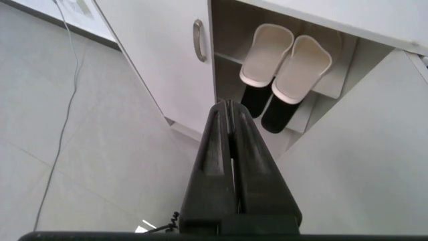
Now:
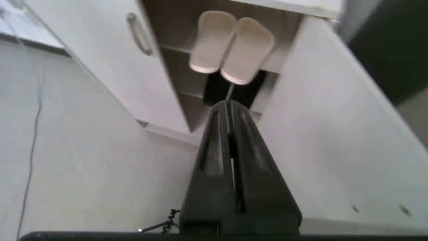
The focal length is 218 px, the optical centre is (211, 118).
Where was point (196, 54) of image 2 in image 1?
[248, 66]
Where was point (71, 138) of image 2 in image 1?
[100, 126]
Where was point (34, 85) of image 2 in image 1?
[72, 69]
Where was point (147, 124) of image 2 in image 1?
[174, 122]
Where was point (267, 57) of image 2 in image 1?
[320, 78]
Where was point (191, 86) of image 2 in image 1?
[229, 93]
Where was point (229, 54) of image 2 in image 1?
[281, 70]
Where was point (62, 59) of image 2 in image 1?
[102, 48]
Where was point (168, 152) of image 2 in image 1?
[190, 155]
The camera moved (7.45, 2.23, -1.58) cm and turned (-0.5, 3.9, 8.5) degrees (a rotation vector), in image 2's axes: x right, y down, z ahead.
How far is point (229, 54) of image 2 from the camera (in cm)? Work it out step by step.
Same point in image 1: (281, 70)
Lens distortion: small
Without the rotation = (281, 70) rotated by (0.5, -3.9, -8.5) degrees = (257, 60)
Disparity in x = 257 - 229 = 28 px
Pixels from centre = 257 - 211 = 46 px
Depth = (focal length × move right - pixels from centre × move ahead) / disparity = (218 × 7.45 - 46 × (-1.58)) / 28 = (1624.1 - (-72.68)) / 28 = 1696.78 / 28 = 60.6 cm
